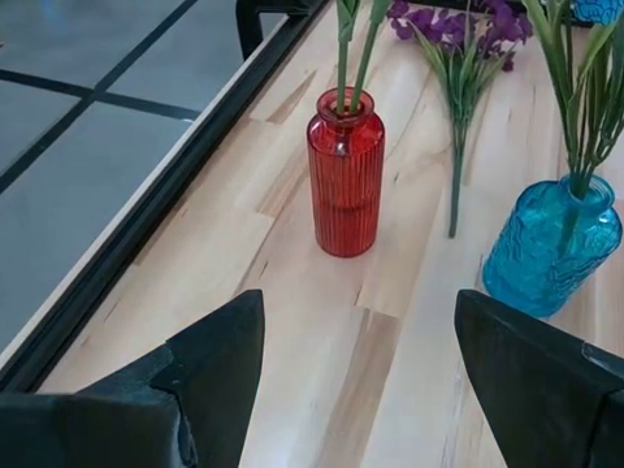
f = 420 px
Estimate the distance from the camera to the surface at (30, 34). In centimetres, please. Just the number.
237.2
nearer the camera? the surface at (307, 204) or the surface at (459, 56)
surface at (307, 204)
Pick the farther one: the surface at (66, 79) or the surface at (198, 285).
surface at (66, 79)
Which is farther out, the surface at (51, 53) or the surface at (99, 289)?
surface at (51, 53)
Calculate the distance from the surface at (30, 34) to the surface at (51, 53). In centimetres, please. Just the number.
28.9
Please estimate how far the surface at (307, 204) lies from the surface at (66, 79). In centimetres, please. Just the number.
220.3
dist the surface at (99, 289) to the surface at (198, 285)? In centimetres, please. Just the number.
7.7
